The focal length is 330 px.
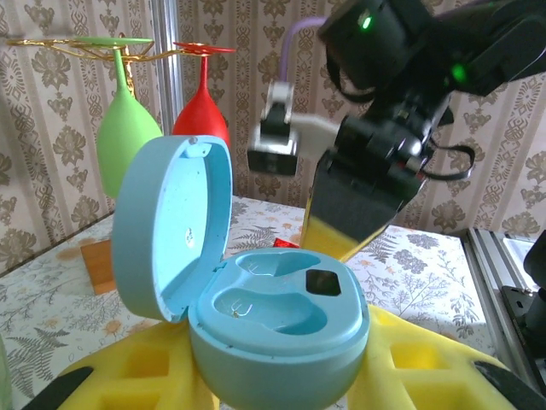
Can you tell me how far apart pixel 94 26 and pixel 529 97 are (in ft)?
2.634

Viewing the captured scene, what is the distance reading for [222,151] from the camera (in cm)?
9.2

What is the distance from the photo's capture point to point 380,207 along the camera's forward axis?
0.704ft

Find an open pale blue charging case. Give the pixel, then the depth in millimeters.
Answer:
(281, 312), 74 millimeters

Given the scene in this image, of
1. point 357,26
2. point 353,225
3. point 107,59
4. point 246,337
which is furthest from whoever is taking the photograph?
point 107,59

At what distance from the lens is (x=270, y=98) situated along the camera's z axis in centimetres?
25.6

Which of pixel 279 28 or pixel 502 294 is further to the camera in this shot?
pixel 279 28

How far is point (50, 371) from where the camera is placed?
14.49 inches

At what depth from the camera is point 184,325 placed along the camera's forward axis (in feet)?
0.244

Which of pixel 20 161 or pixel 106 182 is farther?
pixel 20 161

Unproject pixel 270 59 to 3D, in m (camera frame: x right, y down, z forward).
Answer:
(-0.013, -0.316, 0.717)

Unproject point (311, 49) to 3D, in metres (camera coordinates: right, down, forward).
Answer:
(0.074, -0.321, 0.684)

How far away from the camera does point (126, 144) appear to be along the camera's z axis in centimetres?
36.3

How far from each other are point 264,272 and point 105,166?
340 millimetres

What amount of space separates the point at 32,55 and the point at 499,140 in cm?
82.8

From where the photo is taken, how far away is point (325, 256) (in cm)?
9.8

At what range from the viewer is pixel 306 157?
0.876 ft

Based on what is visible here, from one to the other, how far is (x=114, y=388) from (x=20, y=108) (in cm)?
60.8
